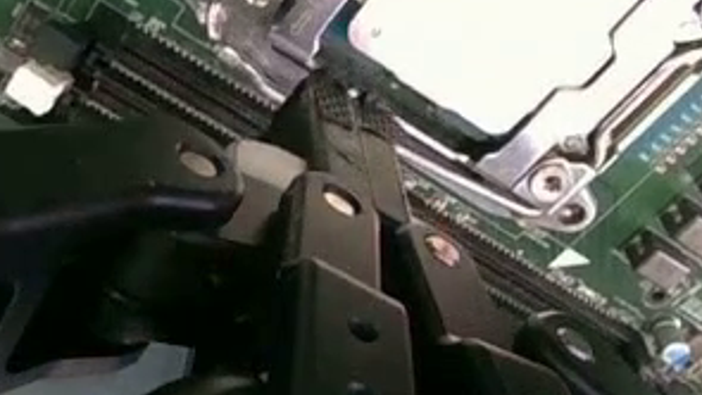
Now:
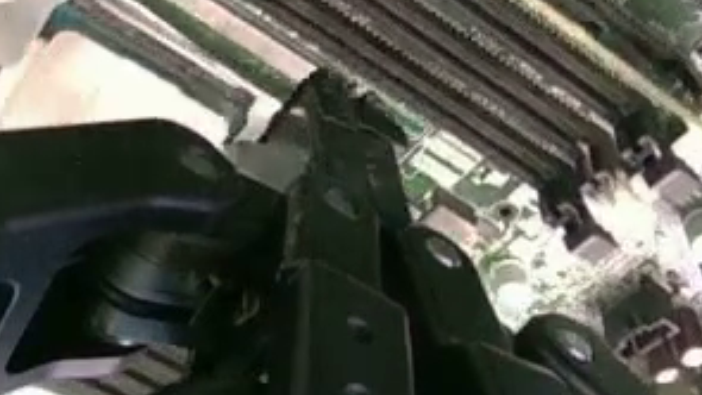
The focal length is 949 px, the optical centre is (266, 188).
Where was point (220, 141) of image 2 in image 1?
out of view
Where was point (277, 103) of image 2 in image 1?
out of view
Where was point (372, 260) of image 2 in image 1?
on the gripper
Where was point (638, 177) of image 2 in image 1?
out of view
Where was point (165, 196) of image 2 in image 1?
on the gripper
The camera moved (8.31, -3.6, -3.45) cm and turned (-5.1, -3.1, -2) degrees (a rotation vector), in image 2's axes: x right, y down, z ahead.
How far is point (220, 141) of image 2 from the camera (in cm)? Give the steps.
Same point in image 1: out of view, so can't triangulate
Estimated depth ≈ 18.6 cm
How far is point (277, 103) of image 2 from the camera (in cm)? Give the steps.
Same point in image 1: out of view, so can't triangulate
Estimated depth ≈ 18.4 cm
